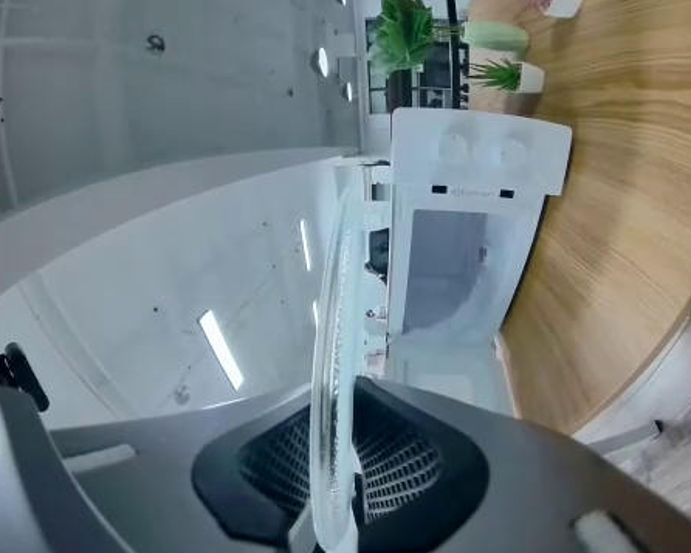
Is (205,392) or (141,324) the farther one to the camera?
(205,392)

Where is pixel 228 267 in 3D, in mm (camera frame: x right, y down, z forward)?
(-1840, -139, 3470)

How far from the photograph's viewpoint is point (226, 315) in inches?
136.32

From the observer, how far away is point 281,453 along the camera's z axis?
2.89 inches

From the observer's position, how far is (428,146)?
253mm

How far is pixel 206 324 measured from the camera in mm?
2460

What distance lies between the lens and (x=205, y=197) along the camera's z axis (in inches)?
112.64

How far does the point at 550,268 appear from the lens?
0.29 m

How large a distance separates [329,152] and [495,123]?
14.128 ft

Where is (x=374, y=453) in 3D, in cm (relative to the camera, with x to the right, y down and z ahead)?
(1.3, 8.1, 9.2)

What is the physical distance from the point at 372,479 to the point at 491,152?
336 millimetres

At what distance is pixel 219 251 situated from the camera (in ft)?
10.73

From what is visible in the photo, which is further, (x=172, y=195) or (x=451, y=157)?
(x=172, y=195)

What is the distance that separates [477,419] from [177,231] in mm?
3296

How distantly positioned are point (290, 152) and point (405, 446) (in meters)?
2.92

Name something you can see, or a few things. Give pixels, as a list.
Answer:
- microwave (464, 262)

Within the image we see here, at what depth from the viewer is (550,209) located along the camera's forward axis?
11.48 inches

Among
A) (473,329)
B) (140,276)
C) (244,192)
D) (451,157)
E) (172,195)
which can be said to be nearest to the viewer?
(451,157)
